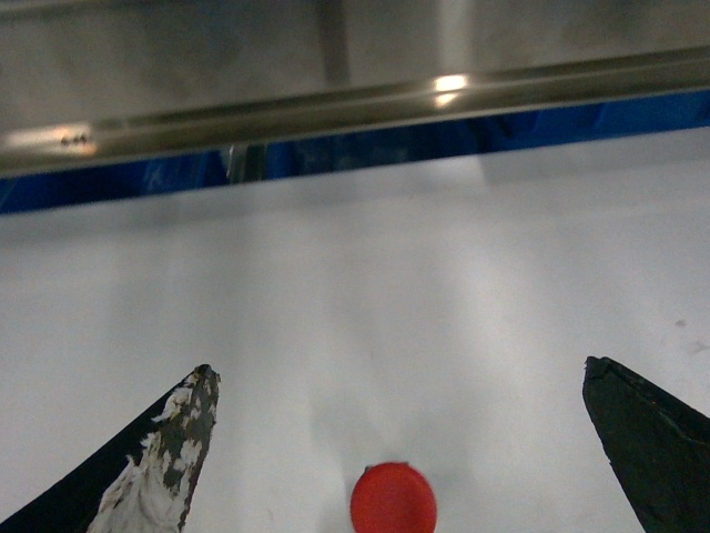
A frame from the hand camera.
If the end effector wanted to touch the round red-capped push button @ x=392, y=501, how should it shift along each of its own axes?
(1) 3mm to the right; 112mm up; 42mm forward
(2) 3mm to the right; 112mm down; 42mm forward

2

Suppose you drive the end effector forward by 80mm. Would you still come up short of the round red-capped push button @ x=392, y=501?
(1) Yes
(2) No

2

